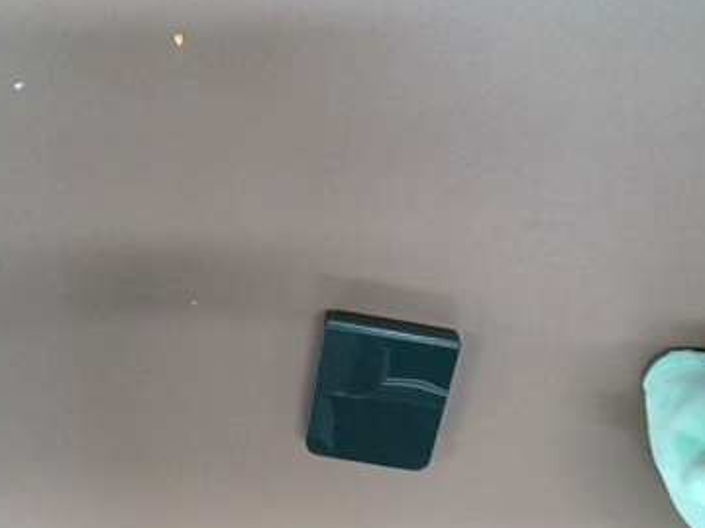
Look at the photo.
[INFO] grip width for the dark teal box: 6.9 centimetres
